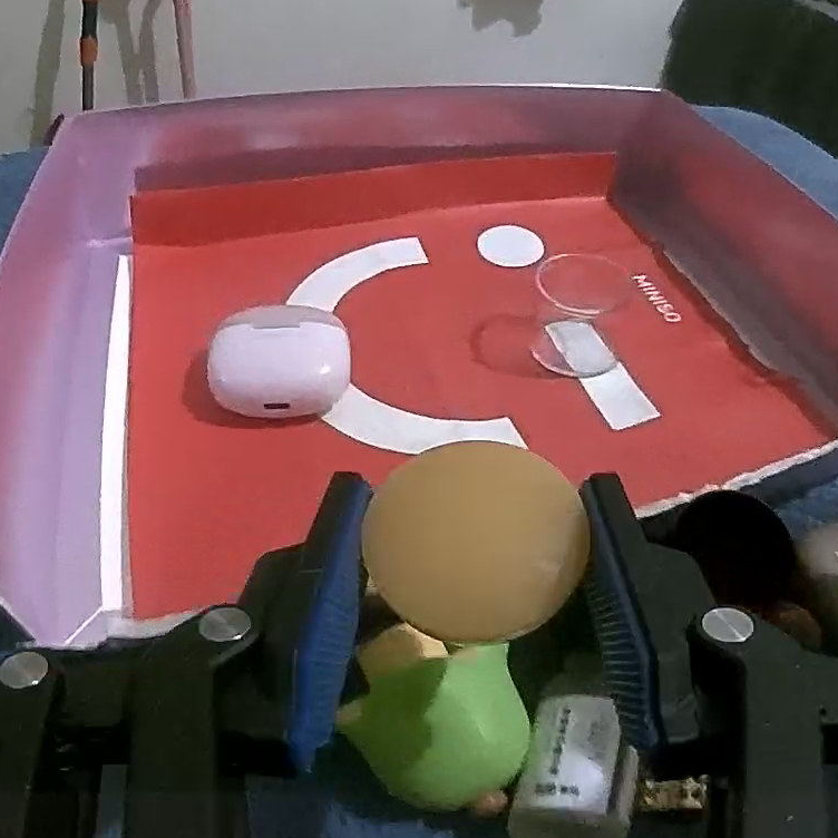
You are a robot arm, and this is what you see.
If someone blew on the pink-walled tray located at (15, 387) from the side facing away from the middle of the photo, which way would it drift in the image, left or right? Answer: right
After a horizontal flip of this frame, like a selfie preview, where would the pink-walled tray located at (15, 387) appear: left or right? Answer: right
